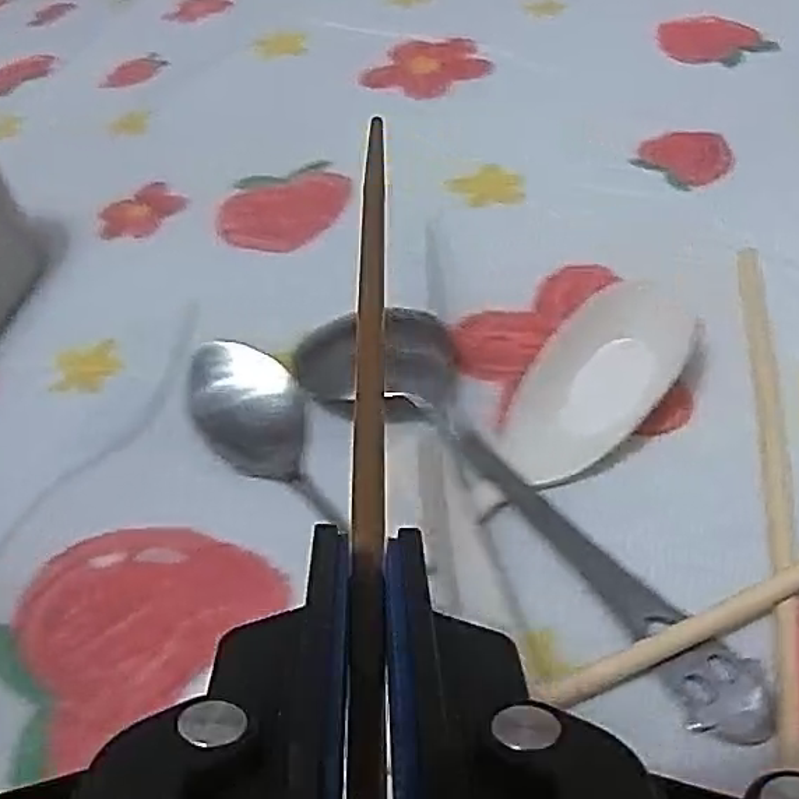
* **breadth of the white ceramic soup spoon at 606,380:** 3 cm
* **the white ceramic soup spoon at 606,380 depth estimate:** 20 cm
